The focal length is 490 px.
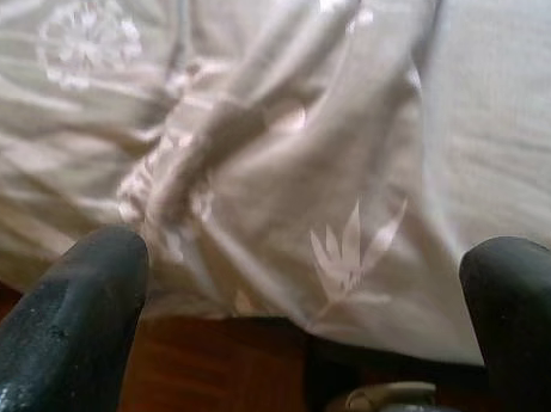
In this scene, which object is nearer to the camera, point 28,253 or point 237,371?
point 28,253

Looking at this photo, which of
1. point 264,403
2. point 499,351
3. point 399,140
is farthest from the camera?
point 264,403

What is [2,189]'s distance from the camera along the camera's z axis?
0.278m

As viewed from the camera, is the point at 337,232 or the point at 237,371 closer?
the point at 337,232

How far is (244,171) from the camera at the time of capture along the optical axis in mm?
260

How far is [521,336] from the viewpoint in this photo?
79 millimetres

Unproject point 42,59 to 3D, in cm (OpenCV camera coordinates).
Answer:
(-13.5, -8.5, 28.1)

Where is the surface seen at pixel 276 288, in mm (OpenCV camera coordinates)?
(0, 47, 272)

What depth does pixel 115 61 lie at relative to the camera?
27.3 cm

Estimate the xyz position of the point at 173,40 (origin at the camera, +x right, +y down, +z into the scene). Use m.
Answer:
(-0.057, -0.093, 0.275)

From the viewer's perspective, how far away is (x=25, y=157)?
27.5cm

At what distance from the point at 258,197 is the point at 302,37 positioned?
0.090m

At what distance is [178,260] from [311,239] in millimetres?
75

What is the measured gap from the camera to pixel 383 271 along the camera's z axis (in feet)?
0.855

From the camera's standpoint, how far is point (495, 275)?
0.295 feet

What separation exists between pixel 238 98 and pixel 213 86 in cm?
1.6

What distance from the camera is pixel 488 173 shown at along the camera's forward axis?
253 mm

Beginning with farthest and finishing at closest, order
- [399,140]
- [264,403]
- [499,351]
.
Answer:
1. [264,403]
2. [399,140]
3. [499,351]

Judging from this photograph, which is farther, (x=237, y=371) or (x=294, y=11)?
(x=237, y=371)

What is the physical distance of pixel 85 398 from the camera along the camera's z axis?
0.065m

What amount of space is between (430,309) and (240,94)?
156 millimetres

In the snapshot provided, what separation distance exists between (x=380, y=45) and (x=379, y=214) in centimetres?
8.9

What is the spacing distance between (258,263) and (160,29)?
5.65 inches
